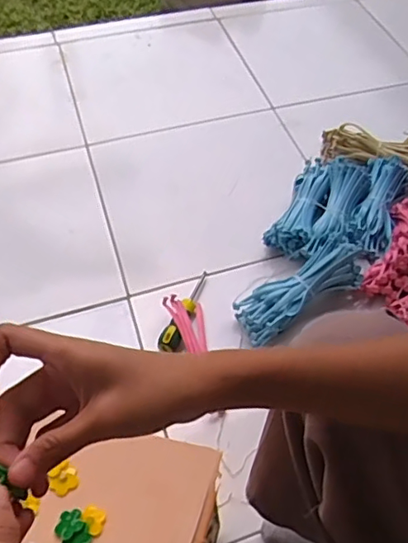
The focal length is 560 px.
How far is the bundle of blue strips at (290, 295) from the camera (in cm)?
86.7
